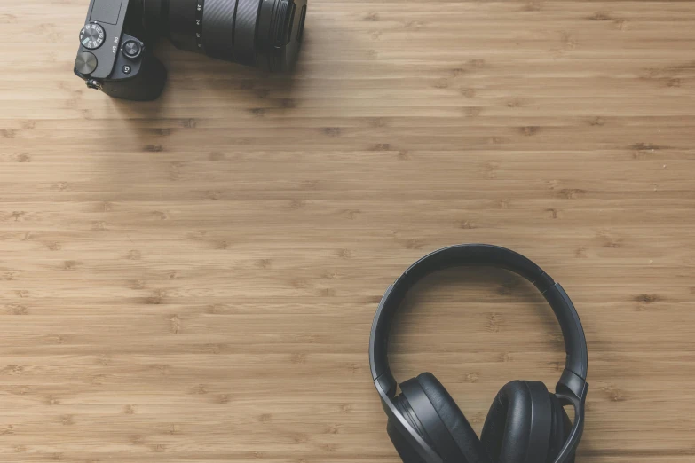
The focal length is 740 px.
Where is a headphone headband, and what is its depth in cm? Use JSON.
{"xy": [476, 260], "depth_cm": 62.6}
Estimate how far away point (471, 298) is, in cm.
67.5
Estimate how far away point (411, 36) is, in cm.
69.1
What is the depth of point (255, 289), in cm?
67.4
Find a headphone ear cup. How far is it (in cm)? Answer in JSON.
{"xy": [446, 422], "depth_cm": 57.3}
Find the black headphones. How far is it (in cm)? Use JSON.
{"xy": [511, 407], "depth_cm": 58.4}
